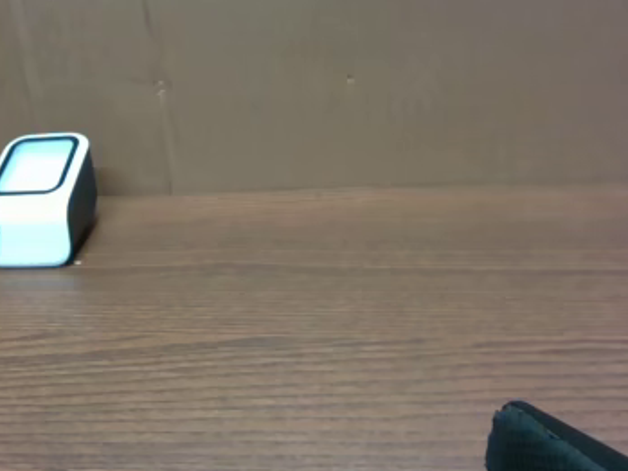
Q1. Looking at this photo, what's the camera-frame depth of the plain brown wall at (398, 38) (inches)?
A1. 22.1 inches

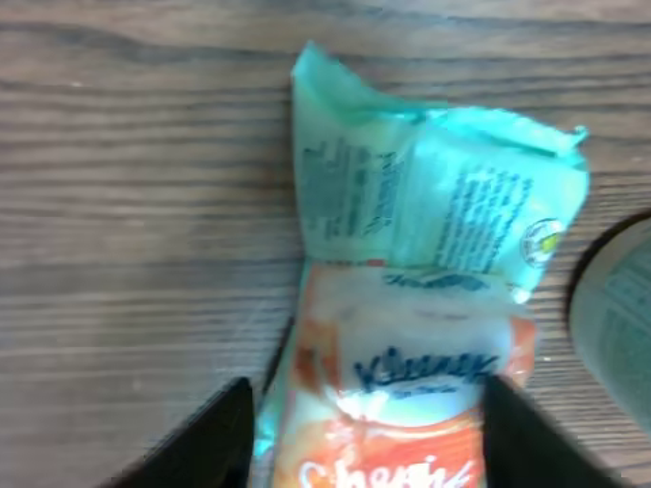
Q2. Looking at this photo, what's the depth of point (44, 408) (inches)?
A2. 6.3 inches

